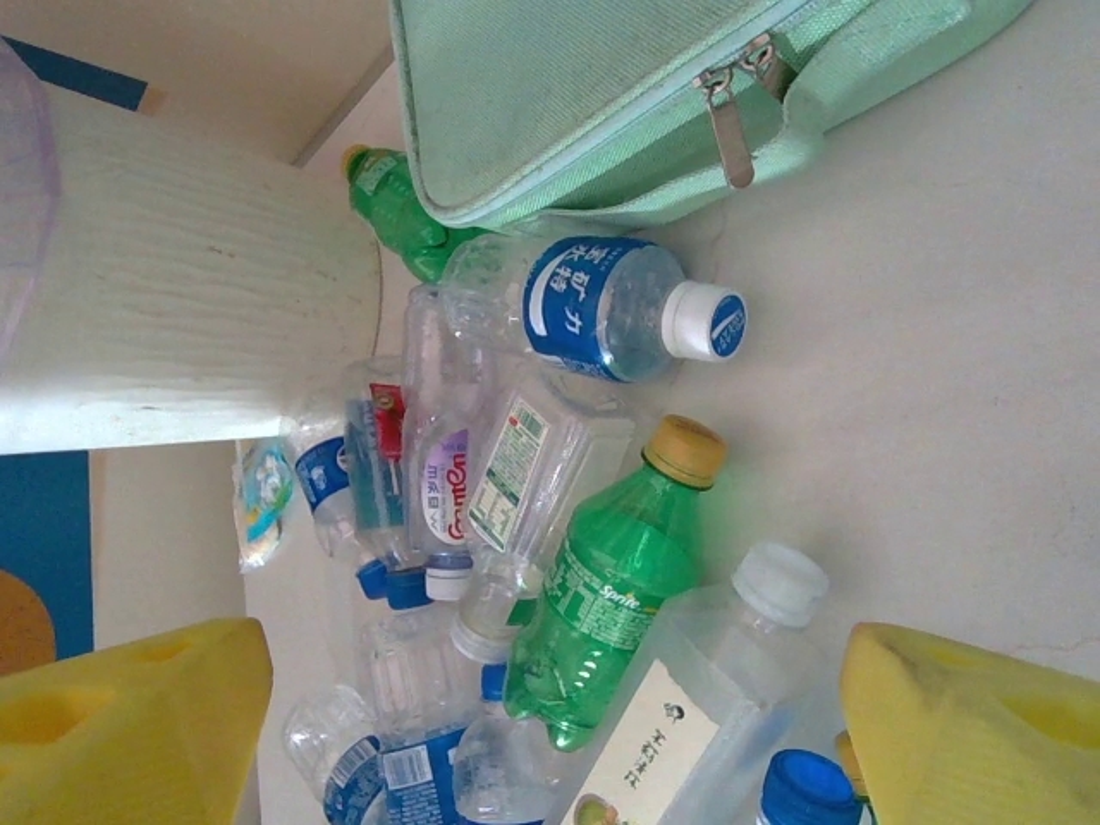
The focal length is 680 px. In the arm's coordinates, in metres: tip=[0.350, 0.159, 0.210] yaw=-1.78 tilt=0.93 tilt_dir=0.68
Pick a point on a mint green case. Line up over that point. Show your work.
Mint green case: pixel (562, 116)
Where the gripper would land: (969, 536)
Gap right in the picture ≈ -0.106 m
Gap up in the picture ≈ 0.153 m
Picture right, in the arm's axes = (cos(yaw), sin(yaw)) = (cos(-1.78), sin(-1.78)) = (-0.208, -0.978)
Picture up, in the arm's axes = (-sin(yaw), cos(yaw)) = (0.978, -0.208)
Move = gap right × picture right + gap up × picture up = -0.106 × (-0.208, -0.978) + 0.153 × (0.978, -0.208) = (0.172, 0.072) m
Target = tip + move = (0.350, 0.159) + (0.172, 0.072) = (0.522, 0.231) m
Distance to move = √(0.172² + 0.072²) = 0.186 m
Already lined up (within 0.02 m)? 0.186 ≥ 0.02, so no
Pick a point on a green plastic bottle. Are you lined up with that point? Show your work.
Green plastic bottle: pixel (631, 549)
Where the gripper would land: (969, 536)
Gap right in the picture ≈ -0.107 m
Gap up in the picture ≈ -0.010 m
Picture right, in the arm's axes = (cos(yaw), sin(yaw)) = (cos(-1.78), sin(-1.78)) = (-0.208, -0.978)
Picture up, in the arm's axes = (-sin(yaw), cos(yaw)) = (0.978, -0.208)
Move = gap right × picture right + gap up × picture up = -0.107 × (-0.208, -0.978) + (-0.010) × (0.978, -0.208) = (0.012, 0.107) m
Target = tip + move = (0.350, 0.159) + (0.012, 0.107) = (0.362, 0.266) m
Distance to move = √(0.012² + 0.107²) = 0.108 m
Lined up (within 0.02 m)? 0.108 ≥ 0.02, so no
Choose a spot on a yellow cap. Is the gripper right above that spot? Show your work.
Yellow cap: pixel (681, 451)
Where the gripper would land: (969, 536)
Gap right in the picture ≈ -0.088 m
Gap up in the picture ≈ 0.029 m
Picture right, in the arm's axes = (cos(yaw), sin(yaw)) = (cos(-1.78), sin(-1.78)) = (-0.208, -0.978)
Picture up, in the arm's axes = (-sin(yaw), cos(yaw)) = (0.978, -0.208)
Move = gap right × picture right + gap up × picture up = -0.088 × (-0.208, -0.978) + 0.029 × (0.978, -0.208) = (0.047, 0.080) m
Target = tip + move = (0.350, 0.159) + (0.047, 0.080) = (0.397, 0.239) m
Distance to move = √(0.047² + 0.080²) = 0.093 m
Lined up (within 0.02 m)? 0.093 ≥ 0.02, so no
